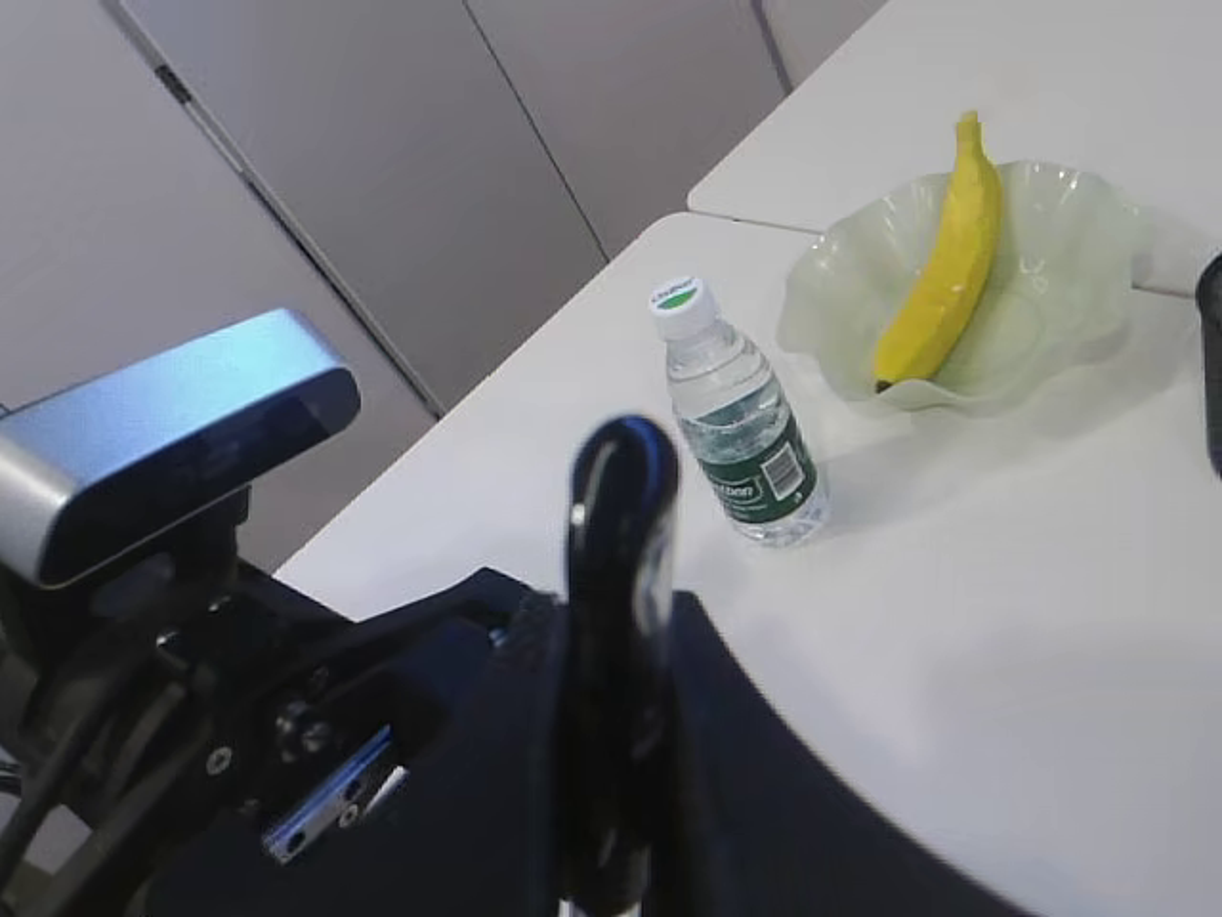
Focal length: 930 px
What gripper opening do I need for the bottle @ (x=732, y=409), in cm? roughly 5.8 centimetres
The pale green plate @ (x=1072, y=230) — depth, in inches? roughly 23.7 inches
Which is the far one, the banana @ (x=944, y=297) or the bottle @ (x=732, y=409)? the banana
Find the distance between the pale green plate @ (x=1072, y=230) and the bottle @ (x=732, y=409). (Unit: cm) roughly 27.7 centimetres
